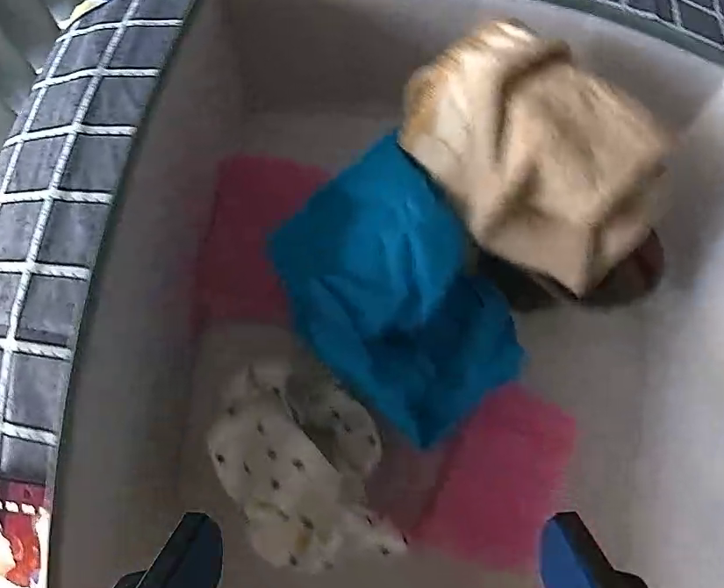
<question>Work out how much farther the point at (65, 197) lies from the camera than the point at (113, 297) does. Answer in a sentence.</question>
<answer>In this image, the point at (65, 197) is behind the point at (113, 297) by roughly 101 millimetres.</answer>
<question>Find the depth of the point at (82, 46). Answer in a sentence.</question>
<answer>The distance between the lens and the point at (82, 46) is 273 millimetres.</answer>
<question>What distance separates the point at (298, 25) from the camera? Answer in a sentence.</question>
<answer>From where the picture was taken, the point at (298, 25) is about 197 millimetres away.</answer>
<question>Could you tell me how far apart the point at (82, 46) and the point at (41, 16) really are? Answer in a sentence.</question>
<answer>Measured in 3D, the distance from the point at (82, 46) to the point at (41, 16) is 826 millimetres.</answer>
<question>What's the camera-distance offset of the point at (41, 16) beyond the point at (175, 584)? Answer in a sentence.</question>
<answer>The depth gap between the point at (175, 584) and the farther point at (41, 16) is 741 millimetres.</answer>
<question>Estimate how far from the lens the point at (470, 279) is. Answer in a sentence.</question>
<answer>Seen from the camera, the point at (470, 279) lies at a depth of 190 millimetres.</answer>
